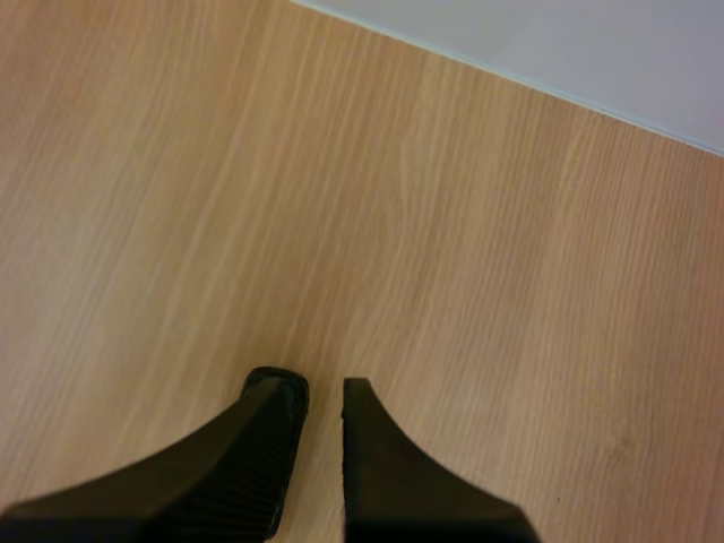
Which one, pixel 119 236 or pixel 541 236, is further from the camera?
pixel 541 236

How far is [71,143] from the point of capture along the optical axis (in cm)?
19.5

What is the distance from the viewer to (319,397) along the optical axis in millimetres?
194

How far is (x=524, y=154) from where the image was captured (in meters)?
0.223

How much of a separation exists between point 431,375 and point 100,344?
0.476 ft

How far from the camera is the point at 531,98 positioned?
0.227m

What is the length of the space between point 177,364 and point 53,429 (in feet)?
0.178

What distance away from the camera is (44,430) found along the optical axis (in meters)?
0.178

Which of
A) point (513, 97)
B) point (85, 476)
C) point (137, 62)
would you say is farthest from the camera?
point (513, 97)

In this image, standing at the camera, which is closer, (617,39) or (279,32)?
(279,32)

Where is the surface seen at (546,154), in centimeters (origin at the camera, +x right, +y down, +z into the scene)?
(9.4, -6.3, 22.4)

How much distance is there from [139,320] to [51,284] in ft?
0.132

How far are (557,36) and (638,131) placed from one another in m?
0.067

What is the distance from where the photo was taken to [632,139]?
0.232 metres

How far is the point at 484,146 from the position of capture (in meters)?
0.220

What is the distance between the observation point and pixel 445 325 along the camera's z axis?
206mm

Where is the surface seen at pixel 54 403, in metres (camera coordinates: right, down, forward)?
(-0.128, 0.053, 0.180)

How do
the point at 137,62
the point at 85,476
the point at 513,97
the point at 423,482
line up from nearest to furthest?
the point at 423,482 → the point at 85,476 → the point at 137,62 → the point at 513,97

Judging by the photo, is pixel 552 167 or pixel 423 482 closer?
pixel 423 482

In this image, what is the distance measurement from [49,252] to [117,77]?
0.282ft

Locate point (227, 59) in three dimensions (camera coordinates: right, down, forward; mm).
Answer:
(-66, -104, 209)

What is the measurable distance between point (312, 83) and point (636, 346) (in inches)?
8.12

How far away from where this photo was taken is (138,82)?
0.202m
